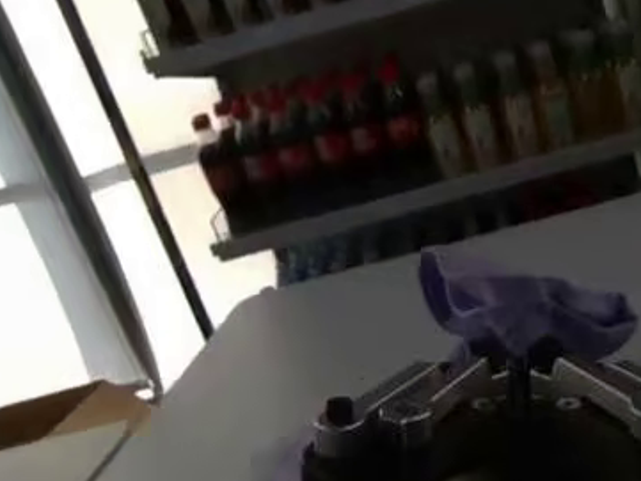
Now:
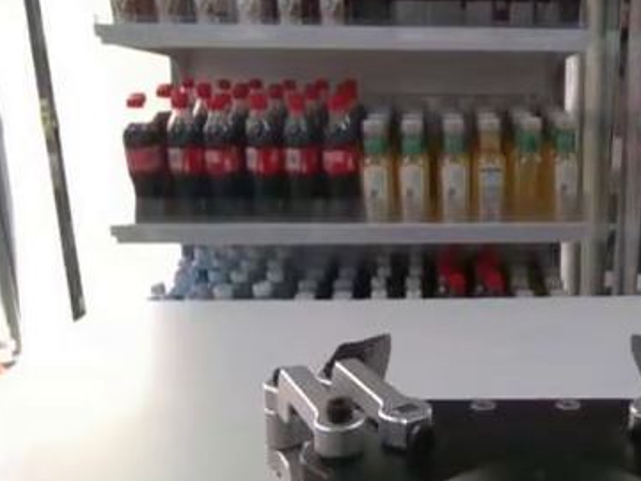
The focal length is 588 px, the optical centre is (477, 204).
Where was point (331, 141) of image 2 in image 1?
[391, 110]
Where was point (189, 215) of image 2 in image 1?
[276, 218]
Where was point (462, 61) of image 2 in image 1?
[492, 0]
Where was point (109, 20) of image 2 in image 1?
[155, 52]
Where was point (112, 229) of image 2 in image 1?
[213, 248]
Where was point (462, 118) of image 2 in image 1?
[512, 53]
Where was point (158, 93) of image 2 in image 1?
[217, 112]
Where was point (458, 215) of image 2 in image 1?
[532, 150]
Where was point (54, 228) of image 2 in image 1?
[157, 267]
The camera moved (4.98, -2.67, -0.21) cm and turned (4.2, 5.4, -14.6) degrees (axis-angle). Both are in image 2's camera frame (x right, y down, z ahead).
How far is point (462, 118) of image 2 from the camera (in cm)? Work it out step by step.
Same point in image 1: (512, 53)
Lens distortion: small
With the camera's turn undone = (512, 53) rotated by (-4.2, -5.4, 14.6) degrees = (488, 105)
Shift in x = 488 - 462 = 26 px
Pixels from centre = 488 - 477 = 11 px
Depth = (focal length * move right - pixels from centre * move ahead) / shift = (588 * 4.98 - 11 * (-0.21)) / 26 = (2928.24 - (-2.31)) / 26 = 2930.55 / 26 = 112.7 cm
